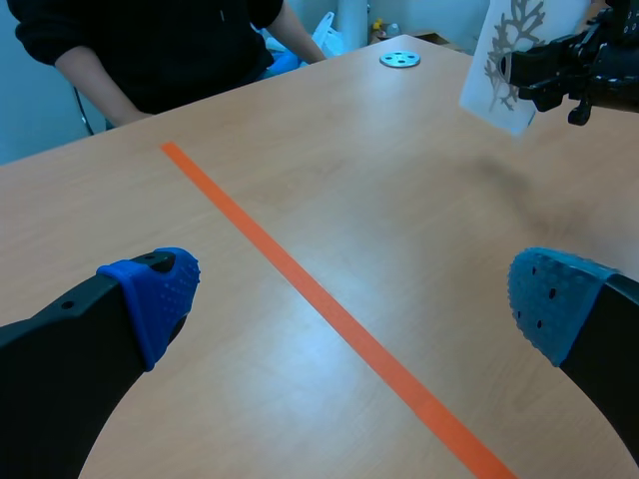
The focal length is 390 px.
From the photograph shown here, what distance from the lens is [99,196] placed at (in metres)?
0.47

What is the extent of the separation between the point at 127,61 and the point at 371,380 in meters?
0.80

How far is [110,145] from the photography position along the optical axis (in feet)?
1.82

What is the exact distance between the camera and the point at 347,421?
280mm

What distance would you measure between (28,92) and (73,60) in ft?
0.77

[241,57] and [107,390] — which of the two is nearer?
[107,390]

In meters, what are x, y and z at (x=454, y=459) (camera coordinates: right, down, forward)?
(0.089, 0.142, 0.261)

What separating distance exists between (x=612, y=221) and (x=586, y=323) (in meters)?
0.43

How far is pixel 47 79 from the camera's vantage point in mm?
895

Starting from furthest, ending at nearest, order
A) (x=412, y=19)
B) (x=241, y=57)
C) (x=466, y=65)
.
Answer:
(x=412, y=19) → (x=241, y=57) → (x=466, y=65)

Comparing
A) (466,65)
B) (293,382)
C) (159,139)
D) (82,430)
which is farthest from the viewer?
(466,65)

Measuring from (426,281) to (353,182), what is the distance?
0.561 ft

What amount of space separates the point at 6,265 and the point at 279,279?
28.2 cm

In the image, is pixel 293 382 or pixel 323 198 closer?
pixel 293 382

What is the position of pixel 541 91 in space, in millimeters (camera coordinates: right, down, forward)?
(200, -143, 354)

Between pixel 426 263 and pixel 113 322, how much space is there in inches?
13.28

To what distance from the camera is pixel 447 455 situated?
0.26 m

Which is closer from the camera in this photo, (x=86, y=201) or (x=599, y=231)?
(x=599, y=231)

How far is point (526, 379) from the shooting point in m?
0.30

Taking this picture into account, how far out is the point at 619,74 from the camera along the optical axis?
31.2 centimetres

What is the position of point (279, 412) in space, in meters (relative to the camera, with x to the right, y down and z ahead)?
(-0.032, 0.121, 0.286)

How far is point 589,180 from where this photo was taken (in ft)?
1.56

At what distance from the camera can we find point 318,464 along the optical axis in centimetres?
26.1
